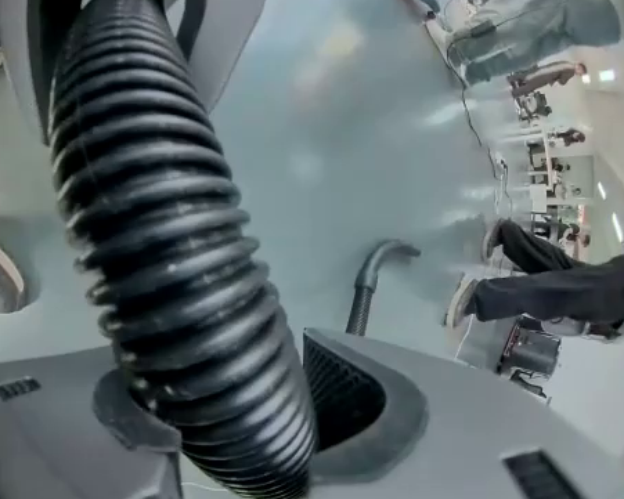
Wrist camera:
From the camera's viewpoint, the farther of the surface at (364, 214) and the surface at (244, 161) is the surface at (364, 214).
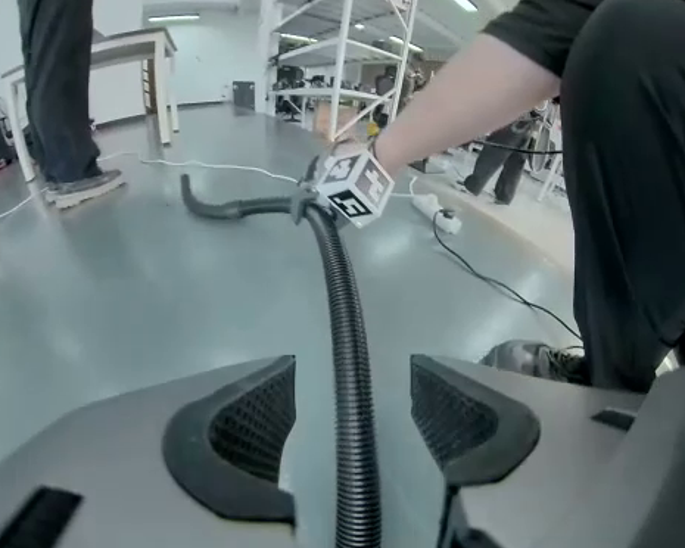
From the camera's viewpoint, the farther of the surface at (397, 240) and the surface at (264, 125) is the surface at (264, 125).
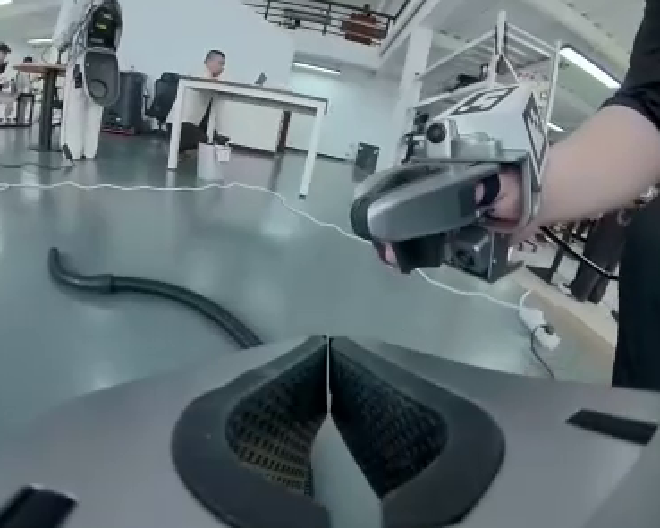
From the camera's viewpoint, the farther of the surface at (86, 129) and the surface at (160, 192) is the surface at (86, 129).
